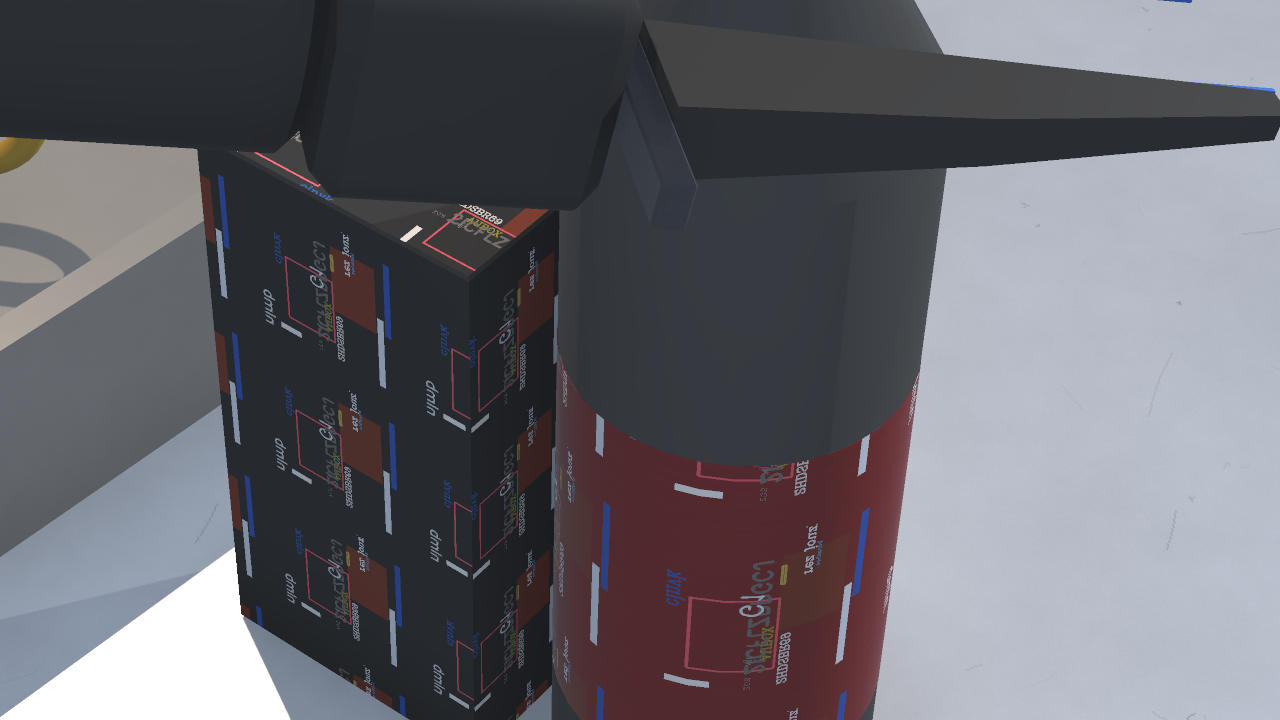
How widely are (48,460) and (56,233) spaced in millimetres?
127

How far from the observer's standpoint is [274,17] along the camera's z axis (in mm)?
450

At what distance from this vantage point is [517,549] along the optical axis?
767 millimetres

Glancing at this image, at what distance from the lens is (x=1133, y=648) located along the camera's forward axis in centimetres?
84.2

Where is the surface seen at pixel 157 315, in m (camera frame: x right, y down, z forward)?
(-0.141, -0.013, 0.856)

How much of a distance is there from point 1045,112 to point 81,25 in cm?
15.9

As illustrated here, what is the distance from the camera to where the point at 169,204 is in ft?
3.169

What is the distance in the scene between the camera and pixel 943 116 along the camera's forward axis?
18.83 inches

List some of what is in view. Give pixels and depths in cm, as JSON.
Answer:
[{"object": "box", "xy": [389, 431], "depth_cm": 73.8}]

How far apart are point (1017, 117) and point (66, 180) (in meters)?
0.550

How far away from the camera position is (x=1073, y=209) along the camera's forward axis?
3.225ft

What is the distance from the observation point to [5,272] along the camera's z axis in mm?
939

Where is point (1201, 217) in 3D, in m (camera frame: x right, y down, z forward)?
(0.189, -0.048, 0.982)

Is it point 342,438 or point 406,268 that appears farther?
point 342,438

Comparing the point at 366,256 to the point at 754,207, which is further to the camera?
the point at 366,256

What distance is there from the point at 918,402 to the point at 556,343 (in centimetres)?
21.1

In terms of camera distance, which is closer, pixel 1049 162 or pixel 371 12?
pixel 371 12

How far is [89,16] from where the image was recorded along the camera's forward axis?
0.442 metres
